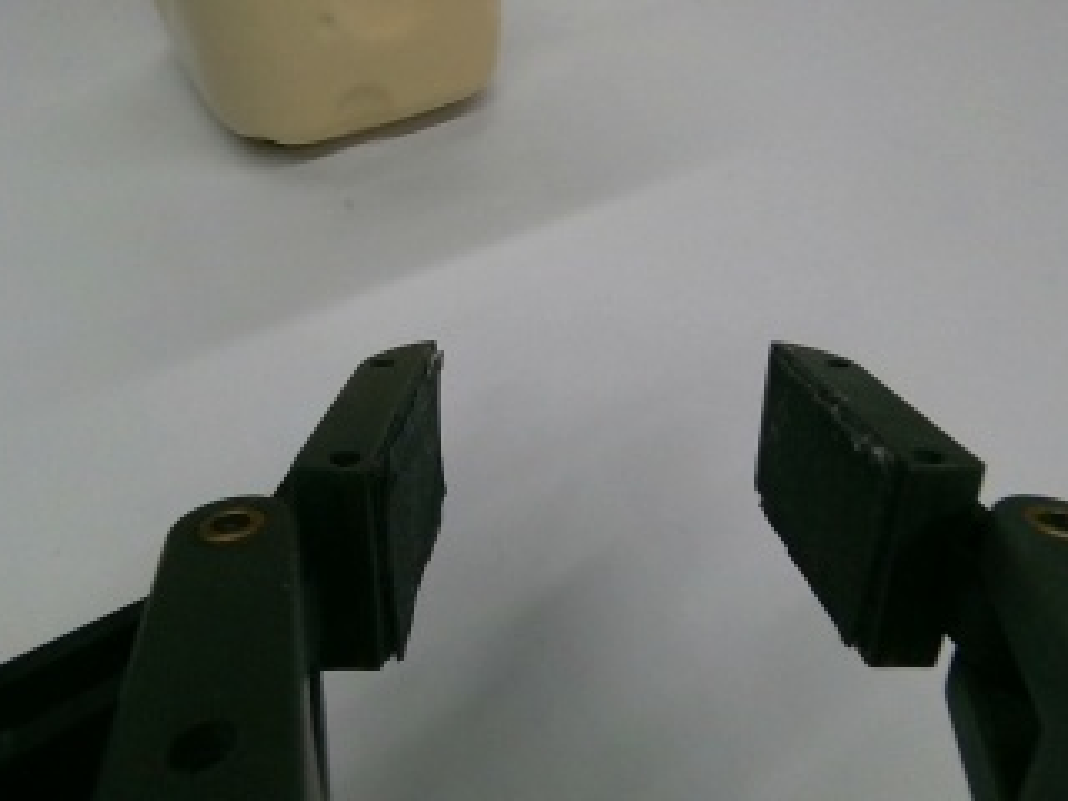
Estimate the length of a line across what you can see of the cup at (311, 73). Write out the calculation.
True size ≈ 7.9 cm
Edges: (188, 73), (492, 73)
Size in the image = 492 − 188 = 304 px
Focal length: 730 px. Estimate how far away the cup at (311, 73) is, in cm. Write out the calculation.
Depth = focal length × true size / size in the image = 730 × 7.9 / 304 = 19.0 cm
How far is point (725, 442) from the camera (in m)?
0.156
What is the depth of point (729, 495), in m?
0.148
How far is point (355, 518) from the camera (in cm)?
7.6
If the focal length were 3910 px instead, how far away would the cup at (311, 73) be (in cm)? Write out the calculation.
Depth = focal length × true size / size in the image = 3910 × 7.9 / 304 = 101.6 cm
